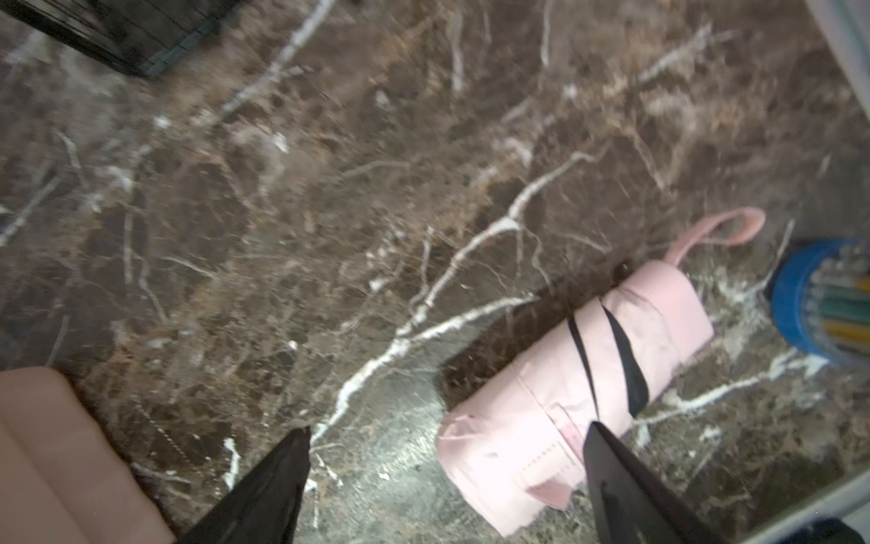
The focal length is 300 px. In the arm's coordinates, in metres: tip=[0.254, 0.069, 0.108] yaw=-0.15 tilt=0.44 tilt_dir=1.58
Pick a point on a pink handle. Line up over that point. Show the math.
Pink handle: pixel (720, 218)
Where the gripper would land: (451, 353)
Gap right in the picture ≈ 0.141 m
Gap up in the picture ≈ 0.076 m
Picture right, in the arm's axes = (cos(yaw), sin(yaw)) = (cos(-0.15), sin(-0.15)) = (0.989, -0.149)
Picture up, in the arm's axes = (-sin(yaw), cos(yaw)) = (0.149, 0.989)
Move = gap right × picture right + gap up × picture up = 0.141 × (0.989, -0.149) + 0.076 × (0.149, 0.989) = (0.151, 0.054) m
New position = tip + move = (0.254, 0.069) + (0.151, 0.054) = (0.405, 0.123) m
Distance to move = √(0.151² + 0.054²) = 0.160 m
Already lined up (within 0.02 m)? 0.160 ≥ 0.02, so no
